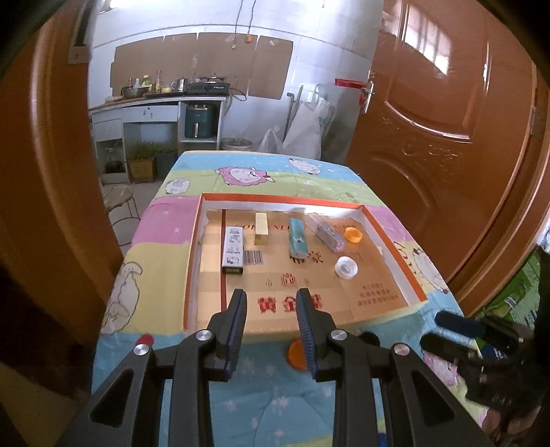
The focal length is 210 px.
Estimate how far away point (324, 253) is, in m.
0.299
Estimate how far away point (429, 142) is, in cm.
53.1
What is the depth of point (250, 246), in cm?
28.7
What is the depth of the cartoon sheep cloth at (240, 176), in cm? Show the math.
Physical size ≈ 11.3 cm
Endpoints: (221, 176), (270, 176)
Size in pixels = 270 - 221 = 49 px
Distance = focal length × physical size / size in pixels = 210 × 11.3 / 49 = 48.4 cm
